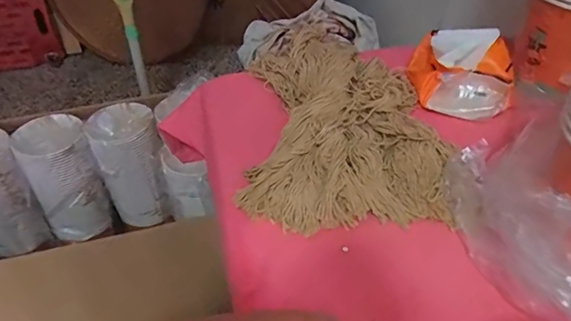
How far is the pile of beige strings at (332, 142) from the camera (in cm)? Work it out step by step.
Edge pixels: (235, 193), (443, 193)
Physical size ≈ 25.7 cm
Apparent size = 443 - 235 = 208 px
Focal length ≈ 450 px
Depth = focal length · physical size / apparent size = 450 · 25.7 / 208 = 55.6 cm
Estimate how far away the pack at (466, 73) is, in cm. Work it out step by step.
Edge pixels: (405, 73), (514, 73)
Physical size ≈ 14.6 cm
Apparent size = 514 - 405 = 109 px
Depth = focal length · physical size / apparent size = 450 · 14.6 / 109 = 60.3 cm
